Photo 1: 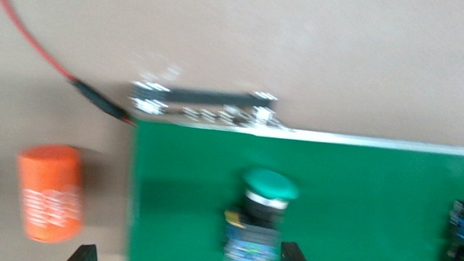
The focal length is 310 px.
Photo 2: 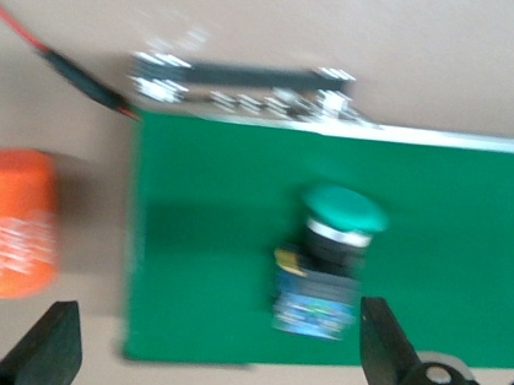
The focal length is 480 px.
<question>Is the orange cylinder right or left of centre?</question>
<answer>Left.</answer>
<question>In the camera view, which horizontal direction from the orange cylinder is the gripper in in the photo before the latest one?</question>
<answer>Right.</answer>
